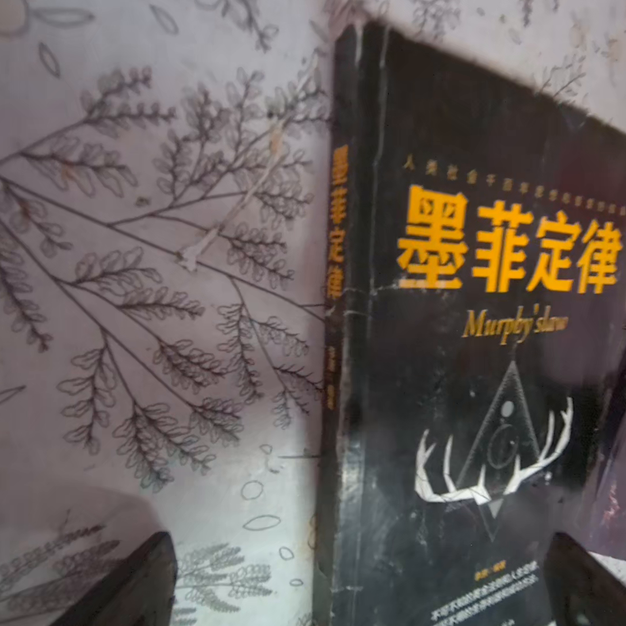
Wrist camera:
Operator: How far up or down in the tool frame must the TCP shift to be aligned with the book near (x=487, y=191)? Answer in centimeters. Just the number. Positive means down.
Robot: -7.1
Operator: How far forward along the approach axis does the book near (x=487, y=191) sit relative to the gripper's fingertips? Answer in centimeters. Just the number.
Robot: 6.5
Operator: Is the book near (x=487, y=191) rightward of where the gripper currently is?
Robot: yes
